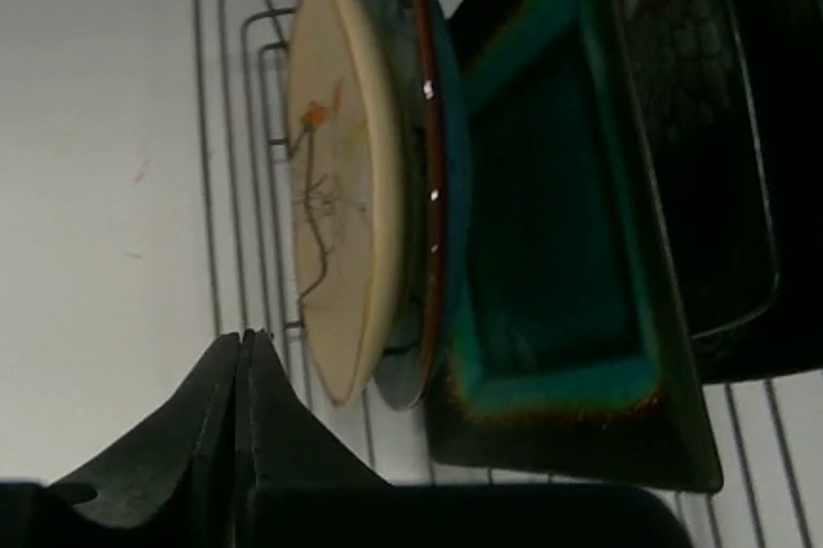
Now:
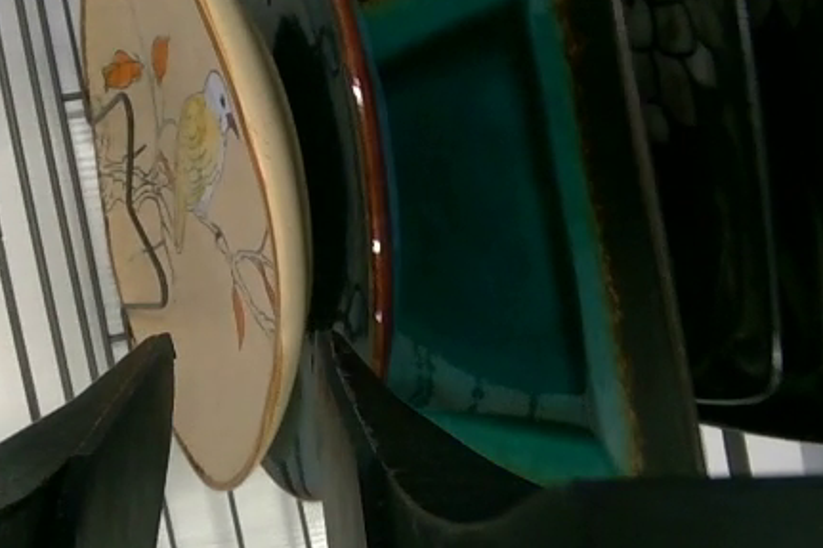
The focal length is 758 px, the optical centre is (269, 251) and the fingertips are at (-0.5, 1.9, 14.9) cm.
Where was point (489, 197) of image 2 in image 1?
[568, 179]
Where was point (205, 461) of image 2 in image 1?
[333, 388]
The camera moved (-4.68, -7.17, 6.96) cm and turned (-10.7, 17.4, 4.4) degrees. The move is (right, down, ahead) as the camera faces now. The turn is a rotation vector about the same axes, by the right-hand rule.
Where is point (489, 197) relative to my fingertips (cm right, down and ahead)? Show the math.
In image 1: (568, 179)
Lens distortion: small
With the camera's turn undone = (568, 179) rotated by (10.7, -17.4, -4.4) degrees = (318, 27)
Parallax in x = 318 - 489 = -171 px
Pixels from centre = 318 - 269 = 49 px
Depth = (focal length · move right - pixels from centre · move ahead) / parallax = (758 · (-4.68) - 49 · 6.96) / (-171) = (-3547.44 - 341.04) / (-171) = -3888.48 / (-171) = 22.7 cm
Right of the camera = (x - centre x) · depth / focal length = (489 - 269) · 22.7 / 758 = 6.6 cm
Down from the camera = (y - centre y) · depth / focal length = (197 - 251) · 22.7 / 758 = -1.6 cm
From the fingertips = (right, down, depth) - fingertips = (6.6, -1.6, 22.7) - (-0.5, 1.9, 14.9) = (7.1, -3.5, 7.8) cm
If I closed now, would that point be between the fingertips? no
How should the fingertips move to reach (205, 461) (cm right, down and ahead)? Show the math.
In image 1: (333, 388)
Lens distortion: small
With the camera's turn undone = (333, 388) rotated by (10.7, -17.4, -4.4) degrees = (105, 249)
Parallax in y = 249 - 461 = -212 px
Pixels from centre = 249 - 251 = -2 px
Depth = (focal length · move down - pixels from centre · move ahead) / parallax = (758 · (-7.17) - (-2) · 6.96) / (-212) = (-5434.86 - (-13.92)) / (-212) = -5420.94 / (-212) = 25.6 cm
Right of the camera = (x - centre x) · depth / focal length = (205 - 269) · 25.6 / 758 = -2.2 cm
Down from the camera = (y - centre y) · depth / focal length = (461 - 251) · 25.6 / 758 = 7.1 cm
From the fingertips = (right, down, depth) - fingertips = (-2.2, 7.1, 25.6) - (-0.5, 1.9, 14.9) = (-1.7, 5.2, 10.7) cm
If I closed now, would that point be between the fingertips? no
